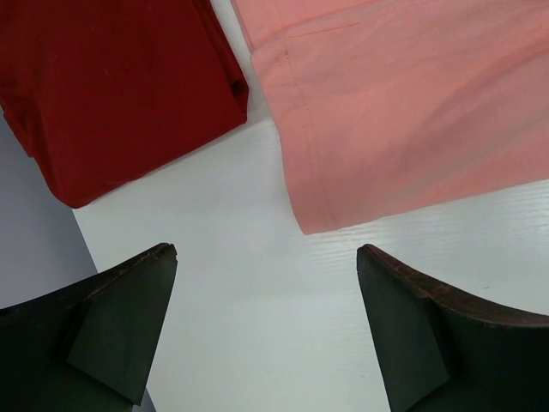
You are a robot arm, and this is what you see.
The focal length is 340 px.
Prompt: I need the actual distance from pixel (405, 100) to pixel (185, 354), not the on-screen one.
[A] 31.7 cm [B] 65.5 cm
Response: A

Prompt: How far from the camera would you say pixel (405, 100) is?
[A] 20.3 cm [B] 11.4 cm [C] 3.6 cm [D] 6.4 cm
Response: A

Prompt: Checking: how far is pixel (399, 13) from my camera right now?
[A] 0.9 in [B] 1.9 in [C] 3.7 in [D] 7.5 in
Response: D

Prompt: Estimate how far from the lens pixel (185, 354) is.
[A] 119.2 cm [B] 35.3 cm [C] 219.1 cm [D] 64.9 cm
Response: B

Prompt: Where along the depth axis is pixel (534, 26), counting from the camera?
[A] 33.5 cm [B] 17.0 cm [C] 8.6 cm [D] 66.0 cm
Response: B

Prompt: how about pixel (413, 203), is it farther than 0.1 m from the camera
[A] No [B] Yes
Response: B

